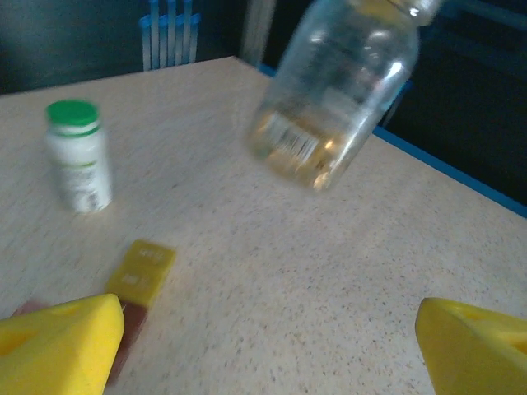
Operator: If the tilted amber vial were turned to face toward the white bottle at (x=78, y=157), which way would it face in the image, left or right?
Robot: Left.
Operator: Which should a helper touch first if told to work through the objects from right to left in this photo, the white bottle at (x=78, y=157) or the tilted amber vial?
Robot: The tilted amber vial.
